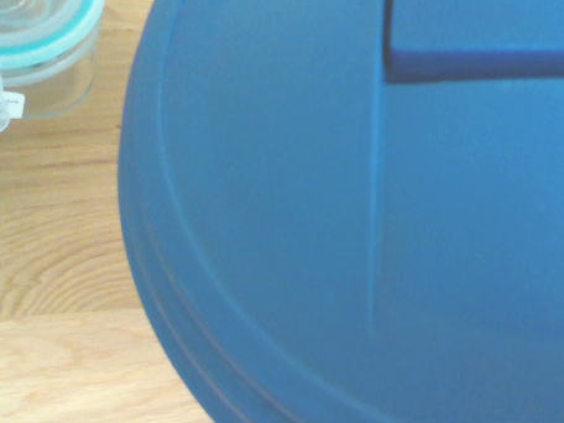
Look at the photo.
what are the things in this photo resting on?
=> a light wooden surface
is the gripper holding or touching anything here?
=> no gripper fingers are in view, so i can't see it holding or touching anything.
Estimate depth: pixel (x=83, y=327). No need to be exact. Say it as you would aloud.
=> thirteen inches
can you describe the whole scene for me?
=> a big, rounded blue object with a raised rim and a recessed edge fills most of the view. at the top left there's part of a clear round container with a teal ring and a clip on its side. both are seen against a light wood-grain surface.
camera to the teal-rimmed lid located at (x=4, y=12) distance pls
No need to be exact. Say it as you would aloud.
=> fourteen inches
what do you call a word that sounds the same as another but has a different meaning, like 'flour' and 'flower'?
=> a homophone
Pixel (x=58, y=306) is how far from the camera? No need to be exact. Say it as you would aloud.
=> thirteen inches
